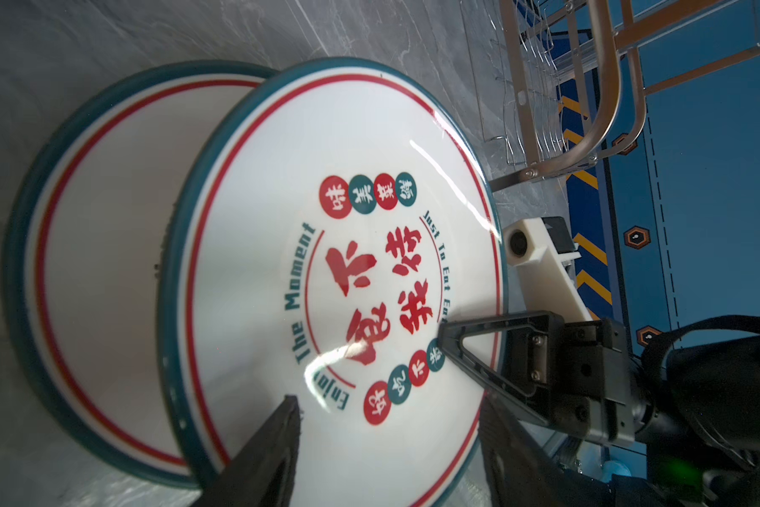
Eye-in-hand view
> Gripper-to-like plate near (96, 264) alignment offset, please.
left by 0.111 metres; up by 0.035 metres
> Please estimate how far the like plate near (96, 264) lies ahead of the gripper tips along its pointing axis.
0.030 metres
